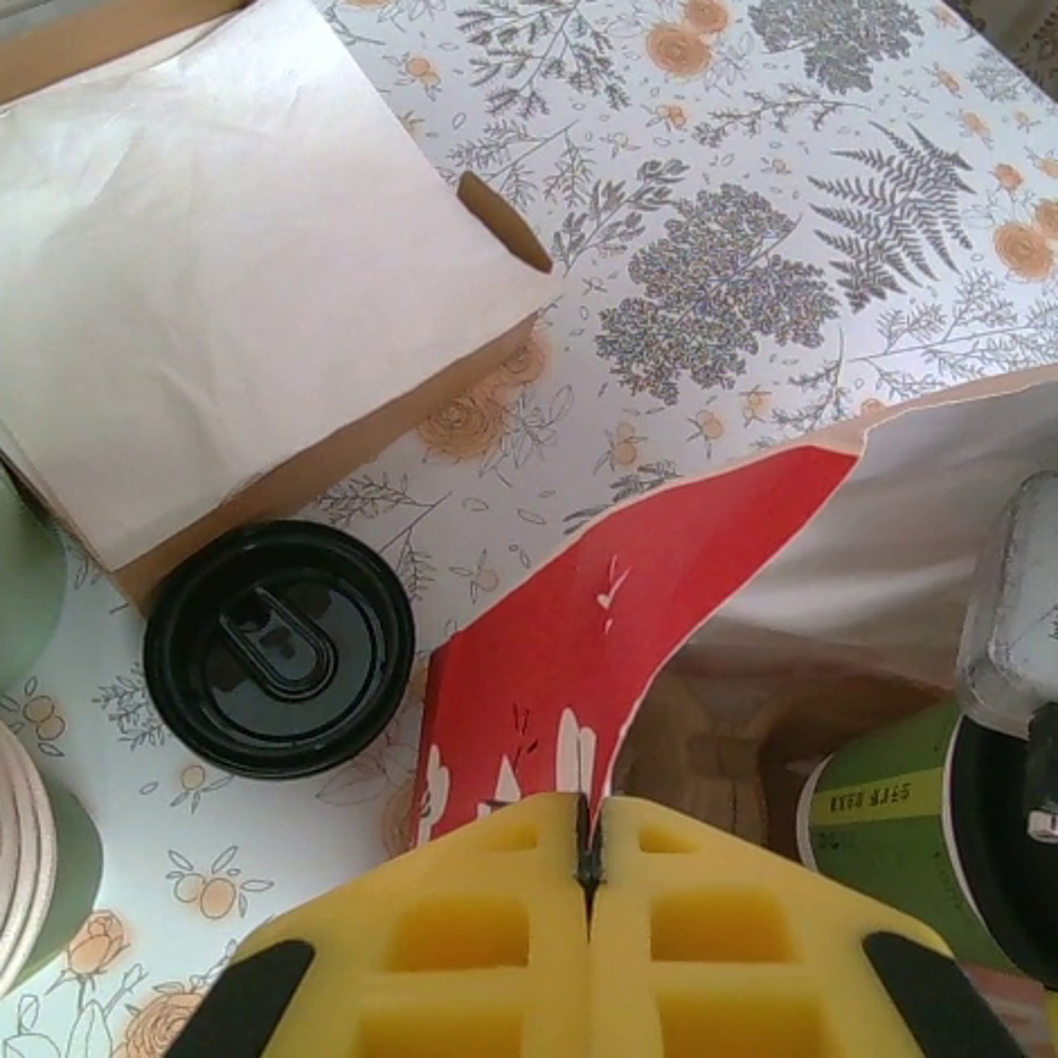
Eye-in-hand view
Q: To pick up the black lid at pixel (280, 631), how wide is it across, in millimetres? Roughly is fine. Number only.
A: 90
